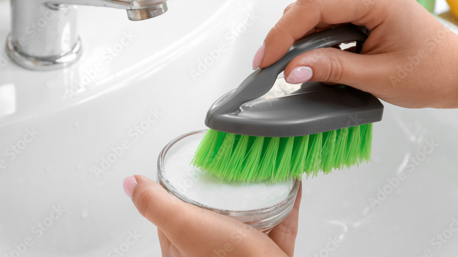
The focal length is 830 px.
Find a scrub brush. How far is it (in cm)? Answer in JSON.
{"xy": [290, 122], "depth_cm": 58.4}
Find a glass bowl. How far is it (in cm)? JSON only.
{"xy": [223, 193], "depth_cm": 61.7}
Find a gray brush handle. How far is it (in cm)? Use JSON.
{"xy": [297, 48], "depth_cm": 60.4}
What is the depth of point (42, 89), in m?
0.721
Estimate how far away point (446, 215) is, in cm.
75.2
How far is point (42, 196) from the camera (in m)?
0.724
